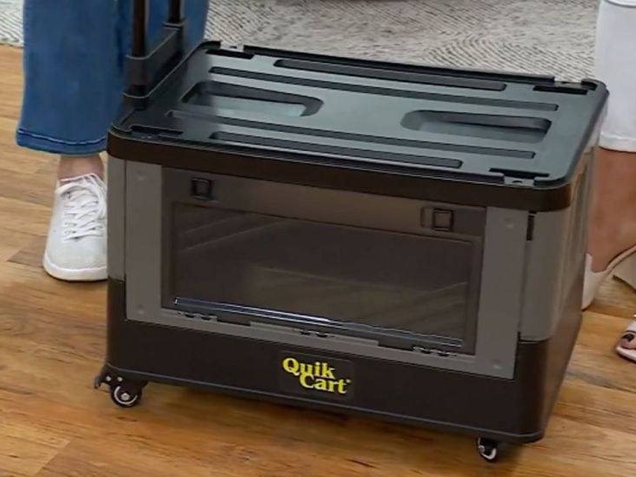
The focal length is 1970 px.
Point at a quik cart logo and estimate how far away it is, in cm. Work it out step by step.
Position in the image: (317, 376)
Edge pixels: (280, 369), (352, 383)
Apparent size = sqrt((352 - 280)**2 + (383 - 369)**2) = 73 px
Real size ~ 8.0 cm
Depth = focal length * real size / apparent size = 1970 * 8.0 / 73 = 215.9 cm
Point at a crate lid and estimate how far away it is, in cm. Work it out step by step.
Position in the image: (368, 122)
Edge pixels: (129, 108), (595, 135)
Apparent size = sqrt((595 - 129)**2 + (135 - 108)**2) = 467 px
Real size ~ 51.8 cm
Depth = focal length * real size / apparent size = 1970 * 51.8 / 467 = 218.5 cm
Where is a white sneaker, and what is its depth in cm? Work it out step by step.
Position in the image: (78, 231)
Edge pixels: (74, 280), (83, 176)
Apparent size = sqrt((83 - 74)**2 + (280 - 176)**2) = 104 px
Real size ~ 13.5 cm
Depth = focal length * real size / apparent size = 1970 * 13.5 / 104 = 255.7 cm
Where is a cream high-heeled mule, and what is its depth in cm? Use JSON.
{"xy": [632, 266], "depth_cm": 255.0}
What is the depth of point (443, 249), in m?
2.10
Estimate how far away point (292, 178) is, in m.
2.09
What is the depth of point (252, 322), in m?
2.18
